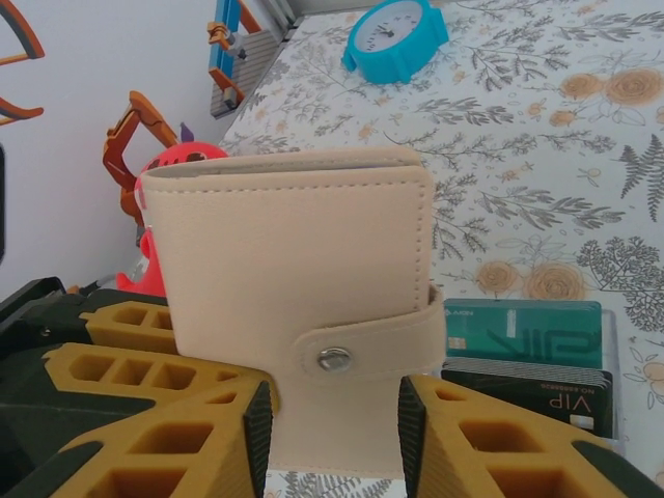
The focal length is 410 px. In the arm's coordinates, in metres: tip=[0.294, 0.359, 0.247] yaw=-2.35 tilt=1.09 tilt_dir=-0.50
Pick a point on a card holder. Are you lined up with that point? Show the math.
Card holder: at (296, 254)
Going straight down, the gripper lands at: (396, 422)
Offset right in the image: about -0.006 m
Offset up in the image: about 0.035 m
Image right, in the arm's axes = (cos(yaw), sin(yaw)) = (cos(-2.35), sin(-2.35)) = (-0.703, -0.711)
Image up, in the arm's axes = (-sin(yaw), cos(yaw)) = (0.711, -0.703)
Move = offset right * image right + offset up * image up = -0.006 * (-0.703, -0.711) + 0.035 * (0.711, -0.703) = (0.029, -0.020) m
New position = tip + move = (0.294, 0.359) + (0.029, -0.020) = (0.323, 0.339) m
Distance to move = sqrt(0.029^2 + (-0.020)^2) = 0.035 m
Lined up (within 0.02 m)? 0.035 >= 0.02, so no
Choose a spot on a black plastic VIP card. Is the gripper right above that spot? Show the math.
Black plastic VIP card: at (582, 404)
Going straight down, the gripper lands at: (396, 422)
Offset right in the image: about 0.056 m
Offset up in the image: about 0.024 m
Image right, in the arm's axes = (cos(yaw), sin(yaw)) = (cos(-2.35), sin(-2.35)) = (-0.703, -0.711)
Image up, in the arm's axes = (-sin(yaw), cos(yaw)) = (0.711, -0.703)
Move = offset right * image right + offset up * image up = 0.056 * (-0.703, -0.711) + 0.024 * (0.711, -0.703) = (-0.022, -0.057) m
New position = tip + move = (0.294, 0.359) + (-0.022, -0.057) = (0.272, 0.302) m
Distance to move = sqrt((-0.022)^2 + (-0.057)^2) = 0.061 m
Lined up (within 0.02 m)? 0.061 >= 0.02, so no
